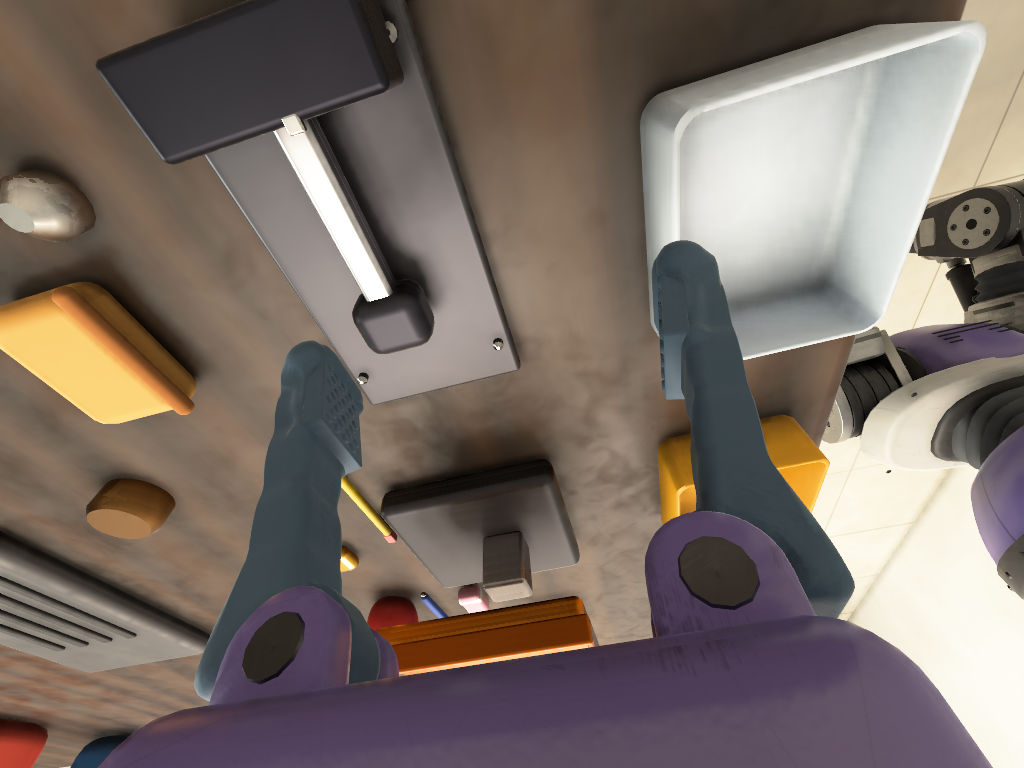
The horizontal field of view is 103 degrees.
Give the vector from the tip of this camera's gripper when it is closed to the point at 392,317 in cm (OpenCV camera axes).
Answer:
(-4.9, -1.3, 5.4)

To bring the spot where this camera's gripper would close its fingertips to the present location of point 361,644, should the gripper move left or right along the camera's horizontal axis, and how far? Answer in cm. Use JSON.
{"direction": "left", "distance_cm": 1.9}

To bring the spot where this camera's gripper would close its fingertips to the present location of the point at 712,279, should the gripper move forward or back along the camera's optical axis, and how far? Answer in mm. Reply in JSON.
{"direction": "back", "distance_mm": 29}

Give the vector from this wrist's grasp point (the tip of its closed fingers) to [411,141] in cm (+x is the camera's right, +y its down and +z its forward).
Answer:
(-3.6, -8.3, 3.6)

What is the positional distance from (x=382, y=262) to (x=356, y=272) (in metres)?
0.012

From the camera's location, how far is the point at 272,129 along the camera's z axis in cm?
13.6

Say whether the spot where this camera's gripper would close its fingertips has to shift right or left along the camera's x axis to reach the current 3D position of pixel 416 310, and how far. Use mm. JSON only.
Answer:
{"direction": "left", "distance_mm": 38}

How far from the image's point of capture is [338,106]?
13.3 centimetres

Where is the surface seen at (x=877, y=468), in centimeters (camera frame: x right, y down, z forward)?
(160.9, 37.2, 180.7)

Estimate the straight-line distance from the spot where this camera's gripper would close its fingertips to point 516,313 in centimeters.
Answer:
10.5

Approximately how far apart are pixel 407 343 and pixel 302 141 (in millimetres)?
88

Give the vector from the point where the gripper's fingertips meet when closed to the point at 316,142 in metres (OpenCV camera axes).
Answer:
(-0.065, -0.070, 0.015)

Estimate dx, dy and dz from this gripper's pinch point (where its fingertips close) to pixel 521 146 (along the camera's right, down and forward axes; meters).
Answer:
(0.010, -0.088, 0.048)

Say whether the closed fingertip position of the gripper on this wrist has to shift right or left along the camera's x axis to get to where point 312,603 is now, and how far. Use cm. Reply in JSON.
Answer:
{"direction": "left", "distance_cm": 2.5}

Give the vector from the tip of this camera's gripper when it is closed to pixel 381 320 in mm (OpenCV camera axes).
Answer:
(-54, -12, 55)

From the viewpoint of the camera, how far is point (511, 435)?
0.988 ft

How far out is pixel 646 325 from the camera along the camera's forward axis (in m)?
0.246

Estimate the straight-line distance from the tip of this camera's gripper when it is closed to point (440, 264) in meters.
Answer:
0.087

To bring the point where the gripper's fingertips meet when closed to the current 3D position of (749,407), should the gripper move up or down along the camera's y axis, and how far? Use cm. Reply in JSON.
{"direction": "down", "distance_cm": 2.2}
